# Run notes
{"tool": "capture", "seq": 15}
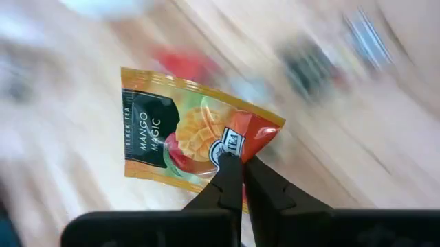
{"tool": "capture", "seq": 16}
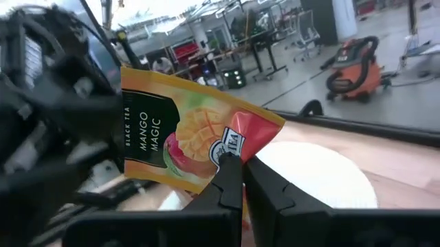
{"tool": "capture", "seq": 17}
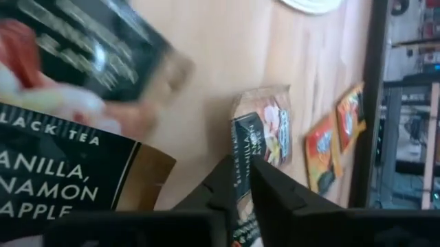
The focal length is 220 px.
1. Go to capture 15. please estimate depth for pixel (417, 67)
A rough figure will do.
15 cm.
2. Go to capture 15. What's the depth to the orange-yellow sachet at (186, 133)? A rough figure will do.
11 cm.
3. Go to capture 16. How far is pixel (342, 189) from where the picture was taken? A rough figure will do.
33 cm.
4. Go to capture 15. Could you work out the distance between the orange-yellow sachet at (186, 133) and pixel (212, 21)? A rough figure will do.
15 cm.
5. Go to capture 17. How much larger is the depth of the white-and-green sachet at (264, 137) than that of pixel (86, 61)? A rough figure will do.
6 cm.
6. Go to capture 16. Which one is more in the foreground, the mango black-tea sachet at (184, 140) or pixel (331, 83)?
The mango black-tea sachet at (184, 140).
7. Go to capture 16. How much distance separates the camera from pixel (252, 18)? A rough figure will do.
446 cm.
